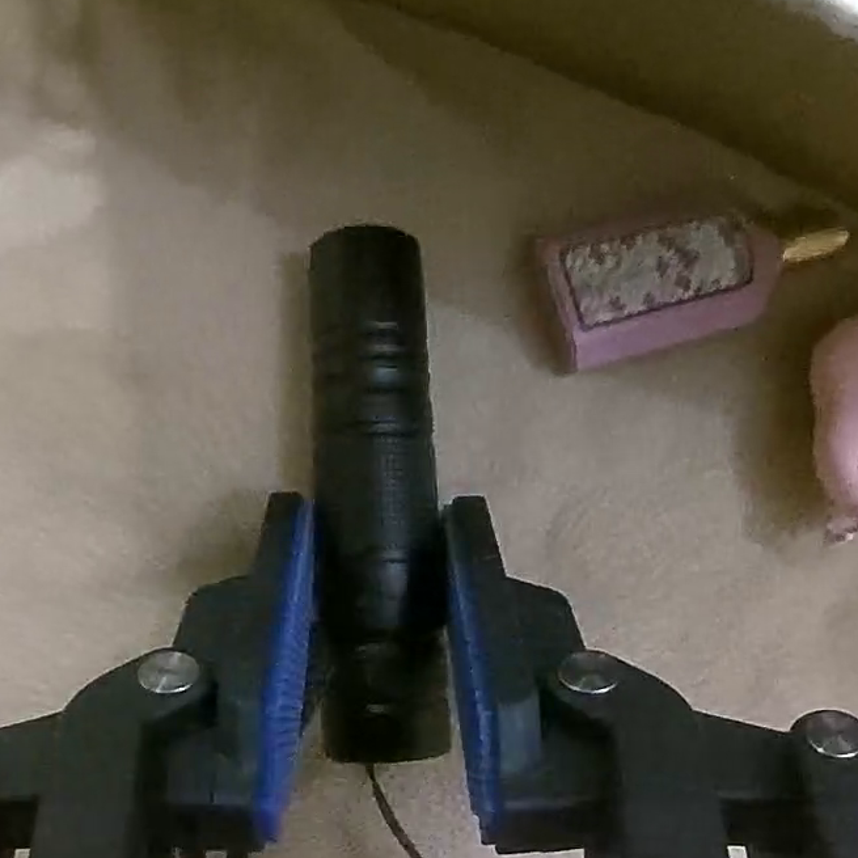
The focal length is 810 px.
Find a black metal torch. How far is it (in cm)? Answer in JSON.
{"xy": [371, 406], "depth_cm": 11.9}
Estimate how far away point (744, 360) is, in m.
0.14
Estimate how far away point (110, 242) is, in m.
0.16
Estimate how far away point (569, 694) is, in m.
0.07
